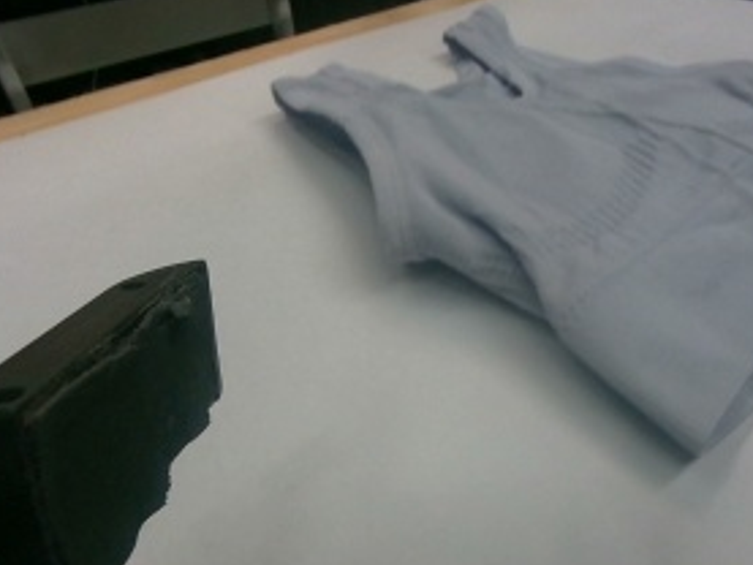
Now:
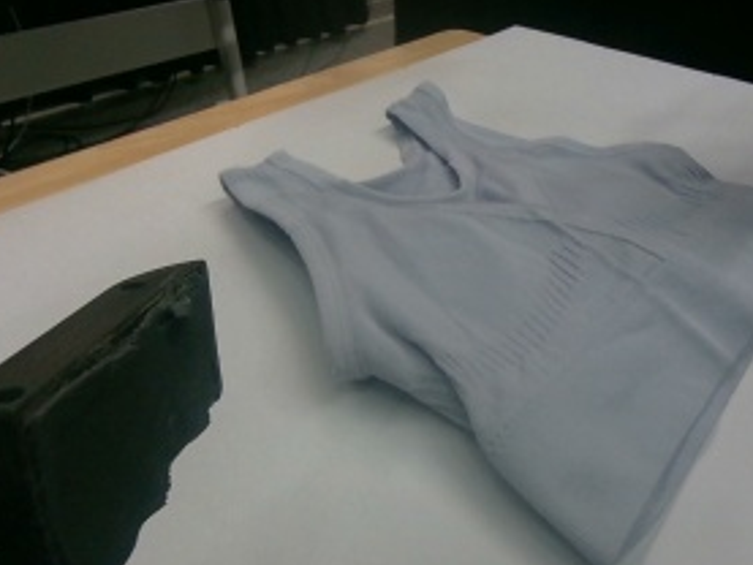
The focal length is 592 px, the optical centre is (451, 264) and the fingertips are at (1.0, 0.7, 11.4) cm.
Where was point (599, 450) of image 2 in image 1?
[686, 332]
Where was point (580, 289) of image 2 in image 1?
[658, 179]
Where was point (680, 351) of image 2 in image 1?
out of view
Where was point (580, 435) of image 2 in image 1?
[664, 315]
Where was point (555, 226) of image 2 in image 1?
[630, 119]
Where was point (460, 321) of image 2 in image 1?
[527, 204]
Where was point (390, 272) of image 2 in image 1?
[450, 156]
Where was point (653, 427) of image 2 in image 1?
[746, 317]
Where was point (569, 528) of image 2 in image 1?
[654, 404]
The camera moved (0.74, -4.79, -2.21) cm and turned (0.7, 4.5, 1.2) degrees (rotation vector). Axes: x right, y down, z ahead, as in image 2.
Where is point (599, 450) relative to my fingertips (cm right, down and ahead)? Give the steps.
Same point in image 1: (686, 332)
Lens distortion: small
Without the rotation = (686, 332) rotated by (-0.7, -4.5, -1.2) degrees = (635, 333)
Disparity in y = 333 − 450 = -117 px
Pixels from centre = 333 − 264 = 69 px
Depth = (focal length × move down − pixels from centre × move ahead) ÷ disparity = (592 × (-4.79) − 69 × (-2.21)) ÷ (-117) = (-2835.68 − (-152.49)) ÷ (-117) = -2683.19 ÷ (-117) = 22.9 cm
Right of the camera = (x − centre x) × depth ÷ focal length = (599 − 451) × 22.9 ÷ 592 = 5.7 cm
Down from the camera = (y − centre y) × depth ÷ focal length = (450 − 264) × 22.9 ÷ 592 = 7.2 cm
From the fingertips = (right, down, depth) − fingertips = (5.7, 7.2, 22.9) − (1.0, 0.7, 11.4) = (4.7, 6.5, 11.5) cm
Between the fingers? no
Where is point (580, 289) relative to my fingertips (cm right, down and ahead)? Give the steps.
Same point in image 1: (658, 179)
Lens distortion: small
Without the rotation = (658, 179) rotated by (-0.7, -4.5, -1.2) degrees = (605, 185)
Disparity in y = 185 − 289 = -104 px
Pixels from centre = 185 − 264 = -79 px
Depth = (focal length × move down − pixels from centre × move ahead) ÷ disparity = (592 × (-4.79) − (-79) × (-2.21)) ÷ (-104) = (-2835.68 − 174.59) ÷ (-104) = -3010.27 ÷ (-104) = 28.9 cm
Right of the camera = (x − centre x) × depth ÷ focal length = (580 − 451) × 28.9 ÷ 592 = 6.3 cm
Down from the camera = (y − centre y) × depth ÷ focal length = (289 − 264) × 28.9 ÷ 592 = 1.2 cm
From the fingertips = (right, down, depth) − fingertips = (6.3, 1.2, 28.9) − (1.0, 0.7, 11.4) = (5.3, 0.5, 17.5) cm
Between the fingers? no
